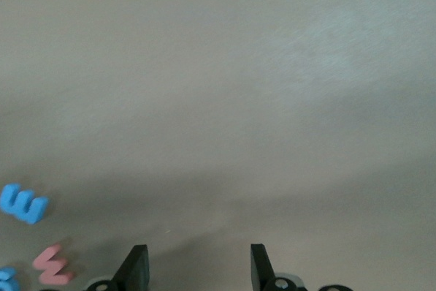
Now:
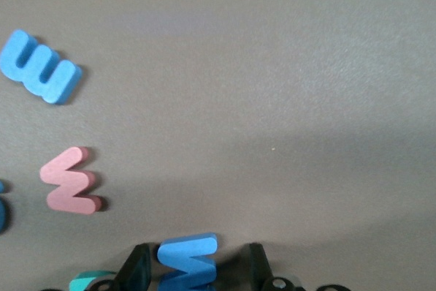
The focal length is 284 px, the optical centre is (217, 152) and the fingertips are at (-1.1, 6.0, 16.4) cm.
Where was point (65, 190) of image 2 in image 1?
[48, 272]
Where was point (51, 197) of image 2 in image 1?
[41, 277]
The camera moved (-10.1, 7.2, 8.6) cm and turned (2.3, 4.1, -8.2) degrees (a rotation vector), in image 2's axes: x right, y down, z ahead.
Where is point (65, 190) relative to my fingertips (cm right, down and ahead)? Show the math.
In image 1: (48, 272)
Lens distortion: small
Without the rotation = (48, 272) rotated by (-2.3, -4.1, 8.2) degrees = (-2, 263)
Shift in y = 263 − 190 = 73 px
Pixels from centre = 263 − 152 = 111 px
Depth = (focal length × move down − pixels from centre × move ahead) ÷ shift = (284 × 7.2 − 111 × 8.6) ÷ 73 = (2044.8 − 954.6) ÷ 73 = 1090.2 ÷ 73 = 14.9 cm
Right of the camera = (x − centre x) × depth ÷ focal length = (65 − 217) × 14.9 ÷ 284 = -8.0 cm
Down from the camera = (y − centre y) × depth ÷ focal length = (190 − 152) × 14.9 ÷ 284 = 2.0 cm
Offset = (right, down, depth) − fingertips = (-8.0, 2.0, 14.9) − (-1.1, 6.0, 16.4) = (-6.9, -4.0, -1.5) cm
Between the fingers? no
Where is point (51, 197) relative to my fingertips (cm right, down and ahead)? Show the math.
In image 1: (41, 277)
Lens distortion: small
Without the rotation = (41, 277) rotated by (-2.3, -4.1, 8.2) degrees = (-10, 268)
Shift in y = 268 − 197 = 71 px
Pixels from centre = 268 − 152 = 116 px
Depth = (focal length × move down − pixels from centre × move ahead) ÷ shift = (284 × 7.2 − 116 × 8.6) ÷ 71 = (2044.8 − 997.6) ÷ 71 = 1047.2 ÷ 71 = 14.7 cm
Right of the camera ≈ -8.8 cm
Down from the camera ≈ 2.3 cm
Offset = (right, down, depth) − fingertips = (-8.8, 2.3, 14.7) − (-1.1, 6.0, 16.4) = (-7.7, -3.7, -1.7) cm
Between the fingers? no
